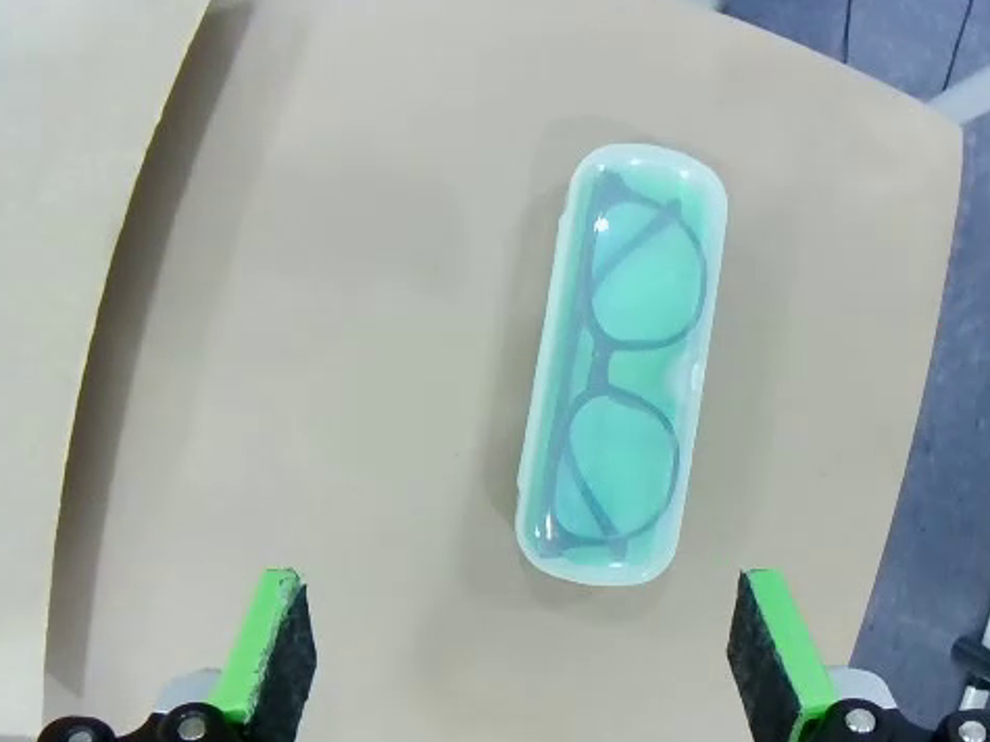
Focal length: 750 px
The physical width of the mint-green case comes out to 6.0 cm.
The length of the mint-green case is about 16.3 cm.
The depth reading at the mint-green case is 26.8 cm.
